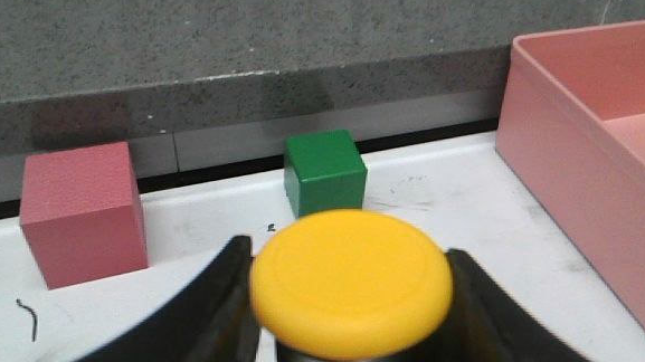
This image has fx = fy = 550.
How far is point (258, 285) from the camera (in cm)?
10.1
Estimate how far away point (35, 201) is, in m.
0.319
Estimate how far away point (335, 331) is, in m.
0.091
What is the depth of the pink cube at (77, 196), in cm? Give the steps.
Physical size ≈ 8.3 cm
Edges: (68, 150), (93, 279)
Size in pixels = √((93 − 68)² + (279 − 150)²) = 131 px
Depth = focal length × physical size ÷ size in pixels = 550 × 8.3 ÷ 131 = 34.8 cm
